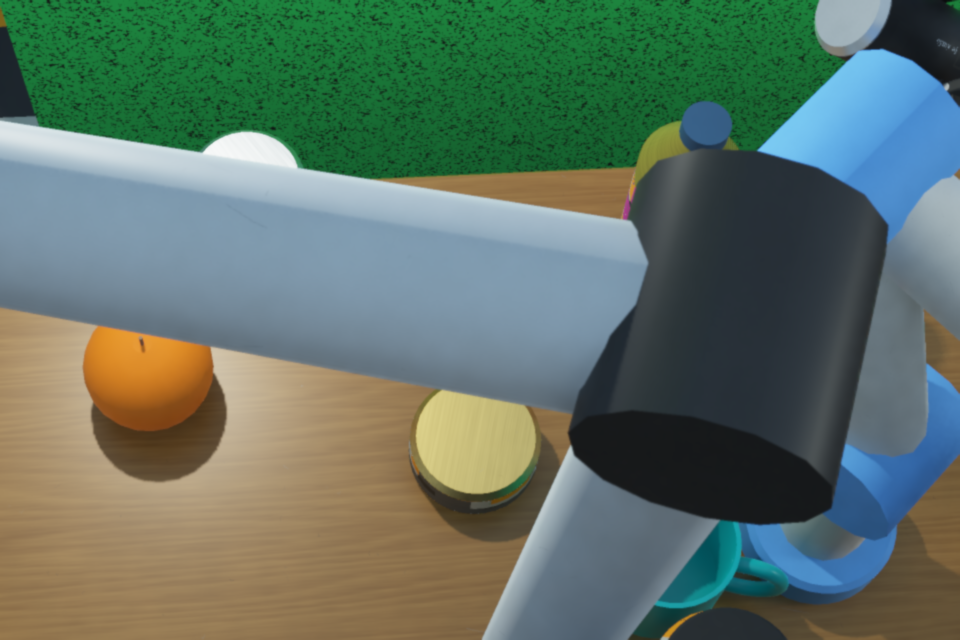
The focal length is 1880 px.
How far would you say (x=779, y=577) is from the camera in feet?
3.787

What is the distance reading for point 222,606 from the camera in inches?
46.87

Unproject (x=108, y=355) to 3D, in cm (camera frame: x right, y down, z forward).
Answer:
(-23.3, 2.2, 117.6)

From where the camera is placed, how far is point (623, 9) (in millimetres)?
1810

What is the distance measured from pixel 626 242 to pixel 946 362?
830 mm

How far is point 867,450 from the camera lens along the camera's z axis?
1.027 m

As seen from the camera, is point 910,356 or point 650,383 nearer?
point 650,383

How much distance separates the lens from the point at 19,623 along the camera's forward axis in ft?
3.867

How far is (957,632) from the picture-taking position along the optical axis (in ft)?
3.975

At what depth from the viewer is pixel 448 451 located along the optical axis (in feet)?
3.947

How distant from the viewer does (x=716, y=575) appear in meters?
1.211

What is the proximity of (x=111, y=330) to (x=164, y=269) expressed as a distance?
2.200 feet

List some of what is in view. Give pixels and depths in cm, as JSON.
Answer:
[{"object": "can", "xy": [473, 451], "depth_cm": 120.4}]

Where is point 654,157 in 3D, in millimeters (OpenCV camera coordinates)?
(109, -101, 1169)

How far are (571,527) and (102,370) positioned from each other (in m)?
0.605

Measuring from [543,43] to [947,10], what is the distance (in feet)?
2.724

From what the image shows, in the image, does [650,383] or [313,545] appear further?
[313,545]

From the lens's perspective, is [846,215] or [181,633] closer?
[846,215]
